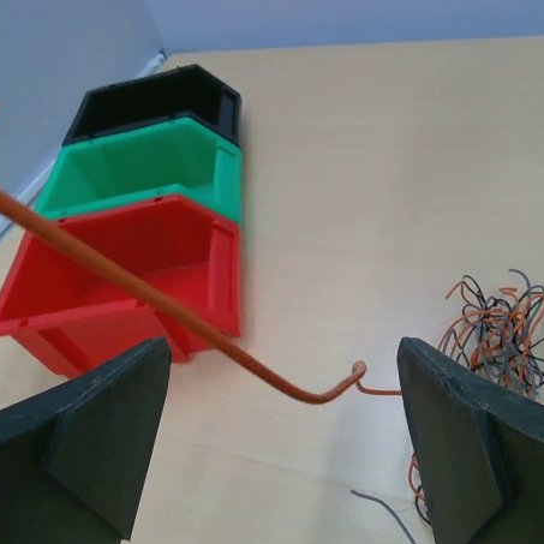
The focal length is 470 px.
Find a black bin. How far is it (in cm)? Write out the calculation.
Pixel: (186, 90)
Edges: (80, 105), (240, 104)
Apparent span = √((240 − 80)² + (105 − 104)²) = 160 px
Actual span ≈ 18.4 cm
Depth = focal length × actual span ÷ apparent span = 470 × 18.4 ÷ 160 = 54.0 cm
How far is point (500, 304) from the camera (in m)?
0.356
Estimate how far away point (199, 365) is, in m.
0.377
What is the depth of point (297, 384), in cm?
34.9
